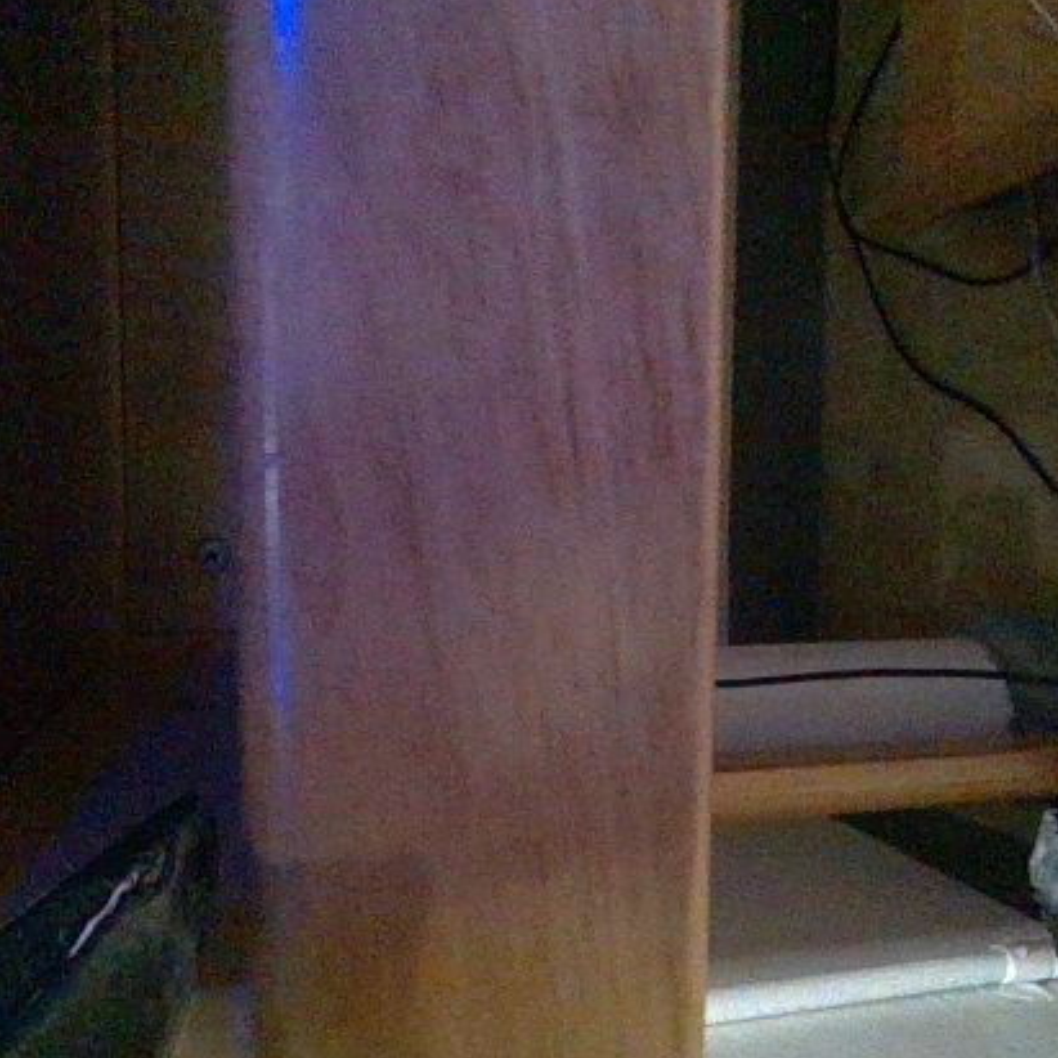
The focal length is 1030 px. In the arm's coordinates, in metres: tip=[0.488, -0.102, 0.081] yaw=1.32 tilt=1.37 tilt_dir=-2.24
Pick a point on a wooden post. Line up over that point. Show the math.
Wooden post: pixel (469, 583)
Spot straight below the gripper: (621, 838)
Gap right in the picture ≈ 0.009 m, ignoring height (the point only appears left of the landing spot because of the viewpoint)
Gap up in the picture ≈ 0.026 m
Picture right, in the arm's axes = (cos(yaw), sin(yaw)) = (cos(1.32), sin(1.32)) = (0.248, 0.969)
Picture up, in the arm's axes = (-sin(yaw), cos(yaw)) = (-0.969, 0.248)
Move = gap right × picture right + gap up × picture up = 0.009 × (0.248, 0.969) + 0.026 × (-0.969, 0.248) = (-0.023, 0.015) m
Goal = tip + move = (0.488, -0.102) + (-0.023, 0.015) = (0.465, -0.087) m
Distance to move = √((-0.023)² + 0.015²) = 0.027 m
Lined up to begin with (within 0.02 m)? 0.027 ≥ 0.02, so no
